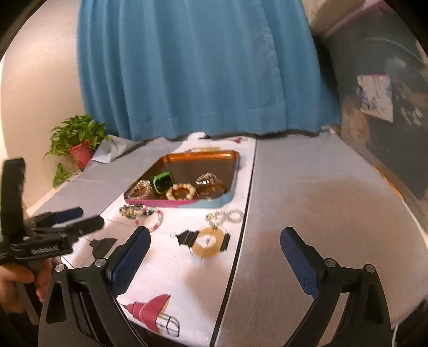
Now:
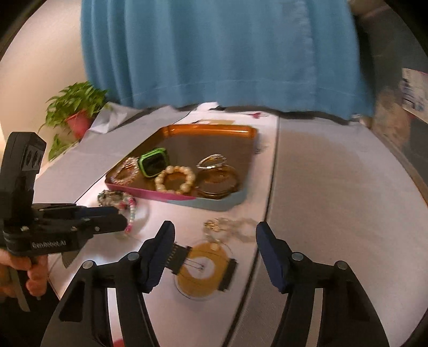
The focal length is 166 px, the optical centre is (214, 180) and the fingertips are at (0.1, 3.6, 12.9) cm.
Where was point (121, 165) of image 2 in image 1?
[134, 187]
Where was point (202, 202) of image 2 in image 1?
[202, 204]
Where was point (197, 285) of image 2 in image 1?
[206, 251]
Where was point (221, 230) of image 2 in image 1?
[218, 218]
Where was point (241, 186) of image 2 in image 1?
[228, 192]
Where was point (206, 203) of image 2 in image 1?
[205, 204]
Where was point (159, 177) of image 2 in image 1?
[169, 192]
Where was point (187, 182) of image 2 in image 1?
[190, 193]
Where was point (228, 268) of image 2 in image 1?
[225, 238]
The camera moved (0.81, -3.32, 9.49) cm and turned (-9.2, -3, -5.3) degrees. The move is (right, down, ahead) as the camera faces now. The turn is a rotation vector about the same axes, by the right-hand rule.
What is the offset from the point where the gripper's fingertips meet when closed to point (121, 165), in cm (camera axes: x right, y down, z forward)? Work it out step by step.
Match in image 1: (134, 187)
Lens distortion: too large to triangulate
Estimated depth ≈ 29.8 cm
Right of the camera ≈ -18.9 cm
Down from the camera ≈ -3.1 cm
Offset = (right, down, depth) - fingertips = (-18.9, -3.1, 29.8) - (0.1, 3.6, 12.9) = (-19.0, -6.7, 16.9) cm
If I closed now, would that point be between the fingertips? no
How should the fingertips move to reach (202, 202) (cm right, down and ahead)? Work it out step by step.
Match in image 1: (202, 204)
Lens distortion: small
Without the rotation = (202, 204) rotated by (9.2, 3, 5.3) degrees = (210, 176)
Shift in y = 176 - 202 = -26 px
Pixels from centre = 176 - 180 = -4 px
Depth = (focal length * move down - pixels from centre * move ahead) / shift = (166 * (-3.32) - (-4) * 9.49) / (-26) = (-551.12 - (-37.96)) / (-26) = -513.16 / (-26) = 19.7 cm
Right of the camera = (x - centre x) * depth / focal length = (202 - 214) * 19.7 / 166 = -1.4 cm
Down from the camera = (y - centre y) * depth / focal length = (202 - 180) * 19.7 / 166 = 2.6 cm
Offset = (right, down, depth) - fingertips = (-1.4, 2.6, 19.7) - (0.1, 3.6, 12.9) = (-1.5, -1.0, 6.8) cm
If I closed now, would that point be between the fingertips? no
